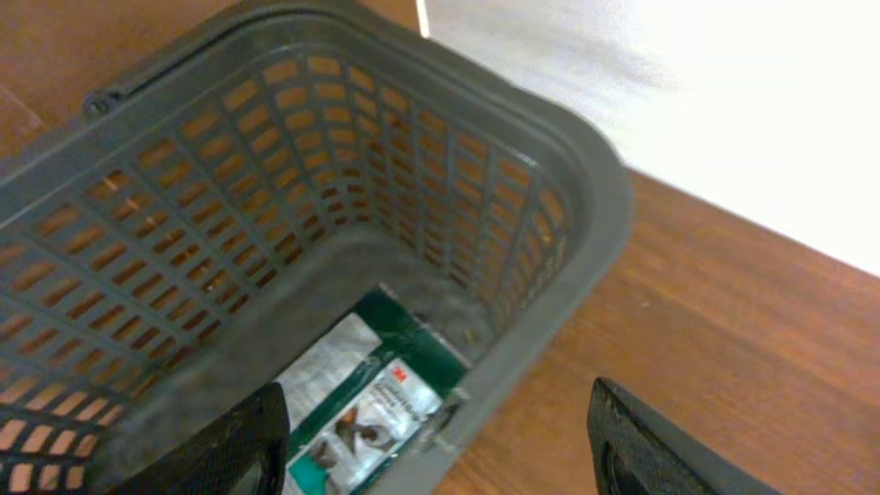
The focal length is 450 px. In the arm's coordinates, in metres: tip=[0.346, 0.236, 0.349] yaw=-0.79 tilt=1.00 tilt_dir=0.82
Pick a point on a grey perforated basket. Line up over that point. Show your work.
Grey perforated basket: pixel (307, 164)
Where the gripper would land: (451, 452)
Gap right in the image ≈ -0.137 m
Gap up in the image ≈ 0.260 m
Image right, in the arm's axes = (cos(yaw), sin(yaw)) = (cos(-0.79), sin(-0.79)) = (0.704, -0.710)
Image up, in the arm's axes = (-sin(yaw), cos(yaw)) = (0.710, 0.704)
Move = gap right · image right + gap up · image up = -0.137 · (0.704, -0.710) + 0.260 · (0.710, 0.704) = (0.088, 0.280) m
Target = tip + move = (0.346, 0.236) + (0.088, 0.280) = (0.434, 0.516) m
Distance to move = √(0.088² + 0.280²) = 0.294 m
Lined up already (within 0.02 m)? 0.294 ≥ 0.02, so no
